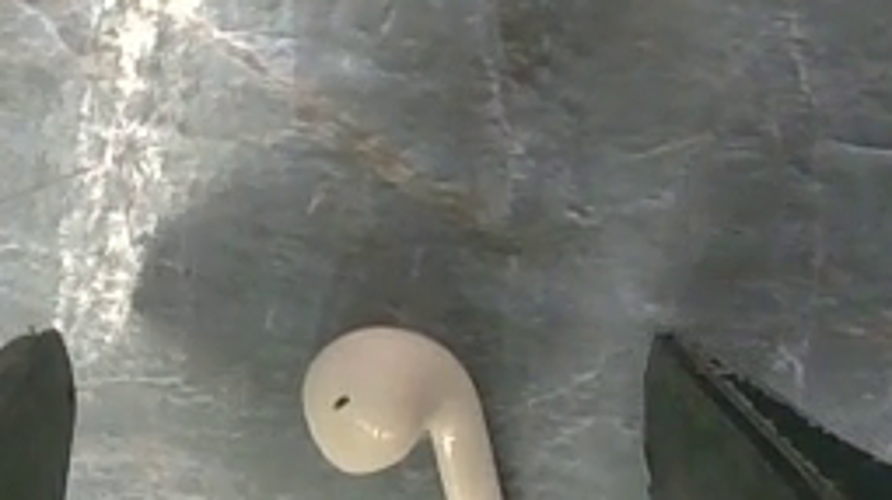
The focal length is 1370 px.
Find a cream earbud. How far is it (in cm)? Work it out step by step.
Location: (386, 389)
Edge pixels: (314, 359), (499, 479)
Apparent size = sqrt((499 - 314)**2 + (479 - 359)**2) = 221 px
Actual size ~ 2.5 cm
Depth = focal length * actual size / apparent size = 1370 * 2.5 / 221 = 15.5 cm
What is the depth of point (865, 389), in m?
0.148
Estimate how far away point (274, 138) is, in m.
0.155
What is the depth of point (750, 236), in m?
0.146
